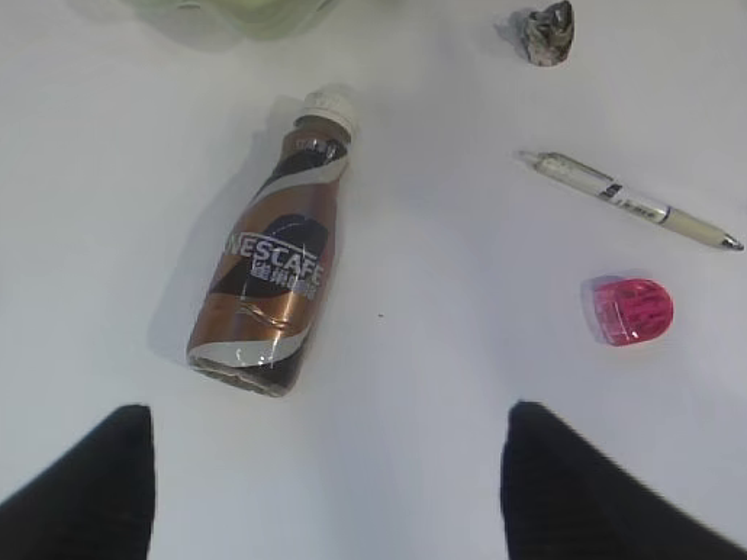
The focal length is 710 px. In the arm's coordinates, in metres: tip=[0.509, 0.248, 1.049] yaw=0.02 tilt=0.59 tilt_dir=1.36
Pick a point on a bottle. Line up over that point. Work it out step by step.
Bottle: pixel (260, 312)
Where the gripper would land: (247, 424)
Offset right in the picture ≈ 0.001 m
Offset up in the picture ≈ 0.054 m
Picture right, in the arm's axes = (cos(yaw), sin(yaw)) = (cos(0.02), sin(0.02)) = (1.000, 0.020)
Picture up, in the arm's axes = (-sin(yaw), cos(yaw)) = (-0.020, 1.000)
Move = offset right * picture right + offset up * picture up = 0.001 * (1.000, 0.020) + 0.054 * (-0.020, 1.000) = (0.000, 0.054) m
Goal = tip + move = (0.509, 0.248) + (0.000, 0.054) = (0.509, 0.302) m
Length of the move = sqrt(0.000^2 + 0.054^2) = 0.054 m
Already lined up (within 0.02 m)? 0.054 >= 0.02, so no
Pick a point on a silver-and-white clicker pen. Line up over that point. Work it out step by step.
Silver-and-white clicker pen: pixel (559, 167)
Where the gripper would land: (247, 424)
Offset right in the picture ≈ 0.184 m
Offset up in the picture ≈ 0.155 m
Picture right, in the arm's axes = (cos(yaw), sin(yaw)) = (cos(0.02), sin(0.02)) = (1.000, 0.020)
Picture up, in the arm's axes = (-sin(yaw), cos(yaw)) = (-0.020, 1.000)
Move = offset right * picture right + offset up * picture up = 0.184 * (1.000, 0.020) + 0.155 * (-0.020, 1.000) = (0.181, 0.159) m
Goal = tip + move = (0.509, 0.248) + (0.181, 0.159) = (0.690, 0.407) m
Length of the move = sqrt(0.181^2 + 0.159^2) = 0.241 m
Already lined up (within 0.02 m)? 0.241 >= 0.02, so no
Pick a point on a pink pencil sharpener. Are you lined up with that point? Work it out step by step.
Pink pencil sharpener: pixel (633, 308)
Where the gripper would land: (247, 424)
Offset right in the picture ≈ 0.220 m
Offset up in the picture ≈ 0.070 m
Picture right, in the arm's axes = (cos(yaw), sin(yaw)) = (cos(0.02), sin(0.02)) = (1.000, 0.020)
Picture up, in the arm's axes = (-sin(yaw), cos(yaw)) = (-0.020, 1.000)
Move = offset right * picture right + offset up * picture up = 0.220 * (1.000, 0.020) + 0.070 * (-0.020, 1.000) = (0.219, 0.074) m
Goal = tip + move = (0.509, 0.248) + (0.219, 0.074) = (0.728, 0.322) m
Length of the move = sqrt(0.219^2 + 0.074^2) = 0.231 m
Lined up (within 0.02 m)? 0.231 >= 0.02, so no
